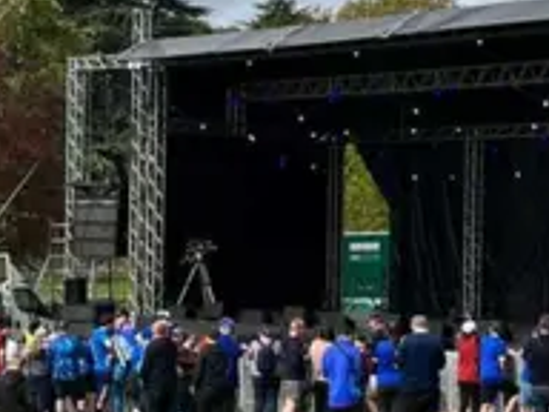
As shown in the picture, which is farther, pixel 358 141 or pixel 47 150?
pixel 47 150

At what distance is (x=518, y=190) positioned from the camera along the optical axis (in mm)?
28394

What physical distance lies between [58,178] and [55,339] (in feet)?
108

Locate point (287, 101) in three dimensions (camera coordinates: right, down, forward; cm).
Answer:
(25, -188, 2735)

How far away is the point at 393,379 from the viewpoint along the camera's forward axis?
609 inches

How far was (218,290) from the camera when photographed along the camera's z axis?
90.1ft

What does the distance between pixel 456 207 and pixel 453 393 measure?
1255 centimetres

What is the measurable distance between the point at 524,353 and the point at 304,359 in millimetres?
3153

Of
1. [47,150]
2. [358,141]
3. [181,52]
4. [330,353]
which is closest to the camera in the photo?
[330,353]

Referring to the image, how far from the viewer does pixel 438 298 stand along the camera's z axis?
1185 inches

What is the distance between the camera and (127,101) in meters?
26.3

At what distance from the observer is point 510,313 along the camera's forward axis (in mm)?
28544

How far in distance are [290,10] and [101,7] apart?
1146 cm

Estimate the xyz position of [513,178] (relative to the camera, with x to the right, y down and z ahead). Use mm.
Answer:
(4549, -522, 28473)

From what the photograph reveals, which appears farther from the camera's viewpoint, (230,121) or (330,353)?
(230,121)

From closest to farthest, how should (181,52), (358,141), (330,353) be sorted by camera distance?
(330,353) → (181,52) → (358,141)

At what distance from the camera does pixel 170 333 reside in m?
15.7

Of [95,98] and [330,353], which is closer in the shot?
[330,353]

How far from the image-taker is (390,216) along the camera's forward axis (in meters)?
30.8

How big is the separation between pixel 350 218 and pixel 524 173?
17023 millimetres

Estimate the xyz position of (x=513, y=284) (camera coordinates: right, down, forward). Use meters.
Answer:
(4.58, 1.51, 28.67)

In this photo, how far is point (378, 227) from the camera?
42100mm

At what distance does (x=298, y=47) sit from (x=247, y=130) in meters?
4.39
